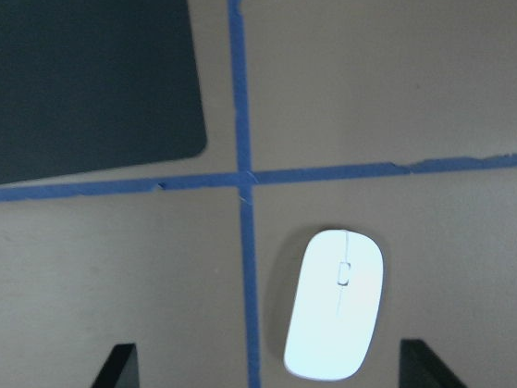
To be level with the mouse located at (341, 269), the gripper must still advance 0.14 meters.
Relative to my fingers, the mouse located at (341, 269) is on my right.
